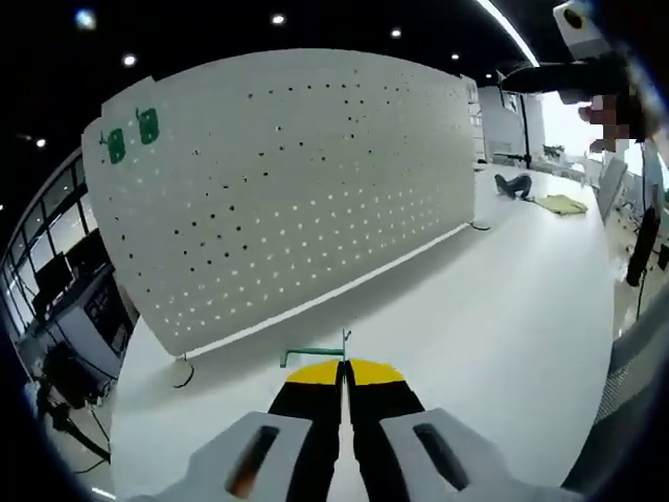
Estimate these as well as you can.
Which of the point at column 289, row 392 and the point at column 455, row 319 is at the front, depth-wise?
The point at column 289, row 392
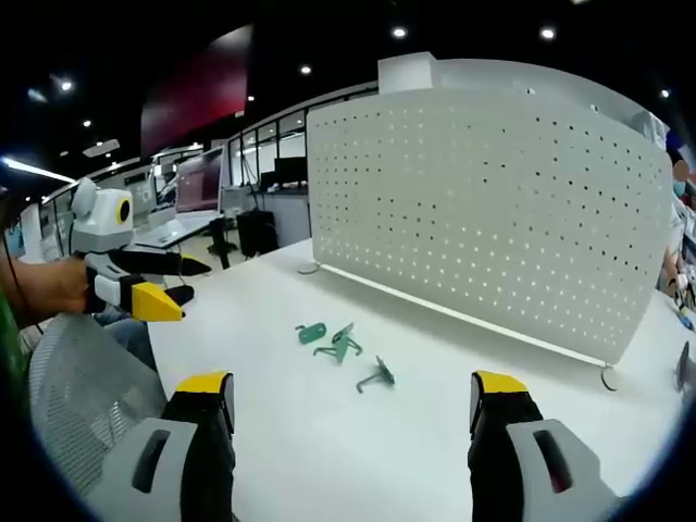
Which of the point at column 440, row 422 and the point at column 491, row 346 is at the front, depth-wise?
The point at column 440, row 422
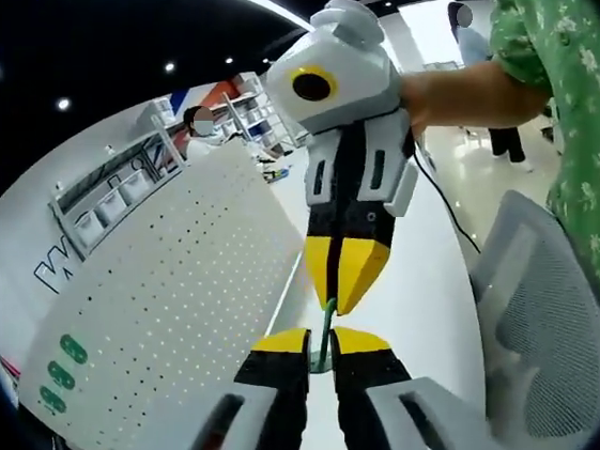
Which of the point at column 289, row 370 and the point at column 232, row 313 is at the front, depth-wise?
The point at column 289, row 370
